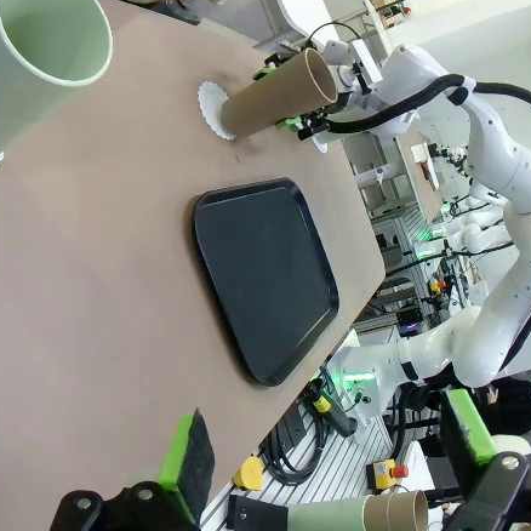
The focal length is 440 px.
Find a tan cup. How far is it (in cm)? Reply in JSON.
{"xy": [297, 89], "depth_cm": 56.6}
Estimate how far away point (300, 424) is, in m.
0.83
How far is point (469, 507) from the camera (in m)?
0.08
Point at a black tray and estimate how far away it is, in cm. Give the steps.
Position in the image: (267, 269)
Edge pixels: (236, 188), (300, 358)
Span in the image = √((300 - 236)² + (358 - 188)²) = 182 px
Actual span ≈ 26.4 cm
Distance = focal length × actual span / span in the image = 440 × 26.4 / 182 = 63.8 cm
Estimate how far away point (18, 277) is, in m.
0.28
